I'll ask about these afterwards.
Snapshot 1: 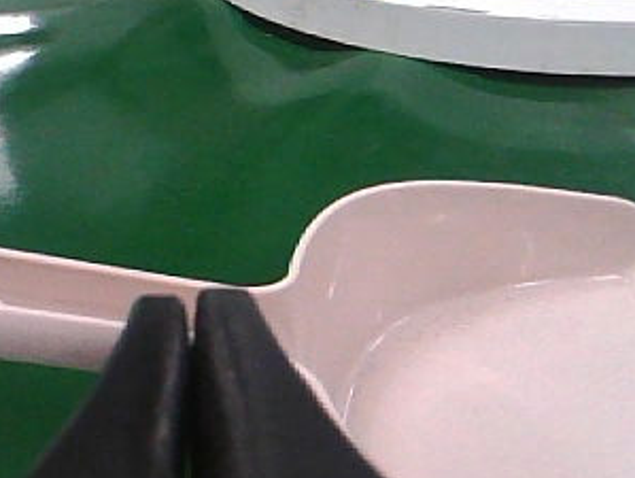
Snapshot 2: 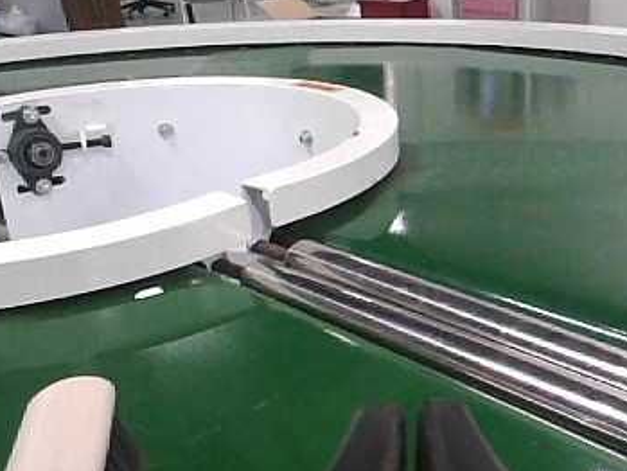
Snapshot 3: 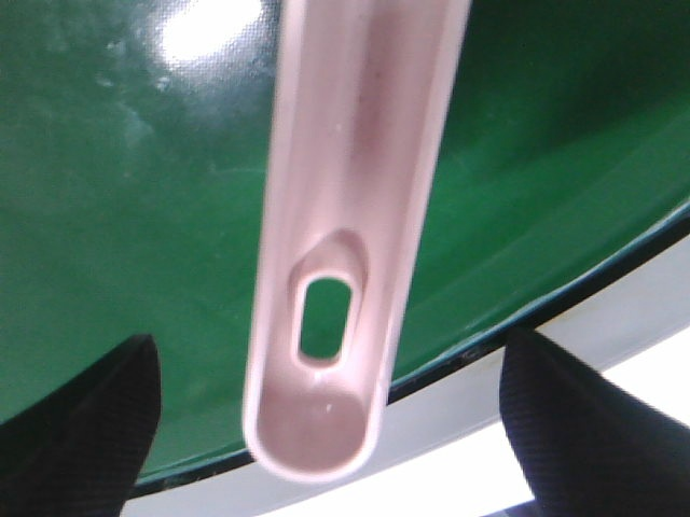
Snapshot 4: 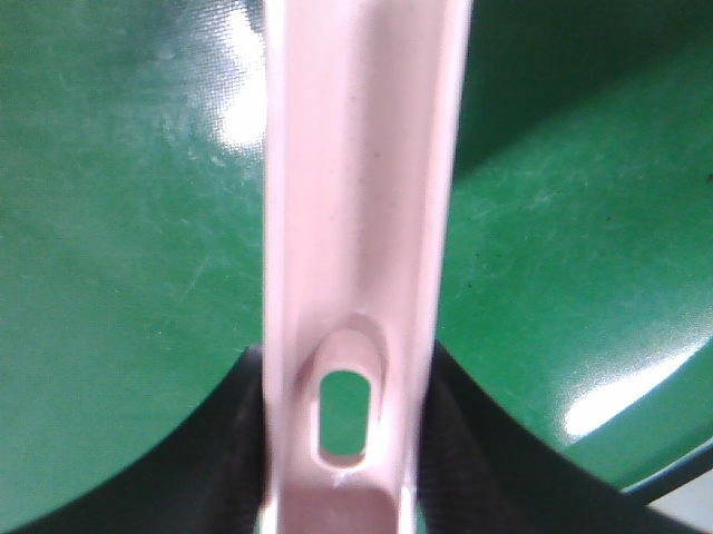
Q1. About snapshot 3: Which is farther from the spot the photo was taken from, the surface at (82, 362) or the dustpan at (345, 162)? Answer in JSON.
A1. {"estimate": "surface at (82, 362)"}

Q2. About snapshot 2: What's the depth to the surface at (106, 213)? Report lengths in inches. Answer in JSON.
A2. {"estimate_in": 46.2}

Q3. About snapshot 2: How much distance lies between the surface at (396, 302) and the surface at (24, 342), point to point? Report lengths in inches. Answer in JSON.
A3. {"estimate_in": 9.0}

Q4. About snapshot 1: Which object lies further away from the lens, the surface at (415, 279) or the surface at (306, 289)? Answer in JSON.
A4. {"estimate": "surface at (415, 279)"}

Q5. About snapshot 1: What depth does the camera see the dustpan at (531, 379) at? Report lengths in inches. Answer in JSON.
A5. {"estimate_in": 14.5}

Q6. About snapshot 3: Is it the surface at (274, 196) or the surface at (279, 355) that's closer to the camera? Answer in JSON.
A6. {"estimate": "surface at (279, 355)"}

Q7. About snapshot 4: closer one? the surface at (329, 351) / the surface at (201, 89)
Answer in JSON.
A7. {"estimate": "surface at (329, 351)"}

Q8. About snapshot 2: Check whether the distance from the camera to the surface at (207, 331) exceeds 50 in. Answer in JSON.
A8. {"estimate": false}

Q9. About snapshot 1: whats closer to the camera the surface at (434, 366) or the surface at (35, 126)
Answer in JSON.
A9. {"estimate": "surface at (434, 366)"}

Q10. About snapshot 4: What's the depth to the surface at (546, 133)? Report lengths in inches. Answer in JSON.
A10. {"estimate_in": 6.5}

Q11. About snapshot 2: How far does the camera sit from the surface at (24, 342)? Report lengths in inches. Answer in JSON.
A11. {"estimate_in": 22.2}

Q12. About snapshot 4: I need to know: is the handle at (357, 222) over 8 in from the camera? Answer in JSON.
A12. {"estimate": false}

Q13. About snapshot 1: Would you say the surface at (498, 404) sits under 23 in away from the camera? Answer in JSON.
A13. {"estimate": true}

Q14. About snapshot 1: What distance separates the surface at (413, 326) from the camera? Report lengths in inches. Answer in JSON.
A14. {"estimate_in": 15.4}

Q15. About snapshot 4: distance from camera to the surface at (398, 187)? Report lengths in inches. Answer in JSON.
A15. {"estimate_in": 4.3}

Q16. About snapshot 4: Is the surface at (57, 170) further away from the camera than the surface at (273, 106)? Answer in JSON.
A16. {"estimate": true}

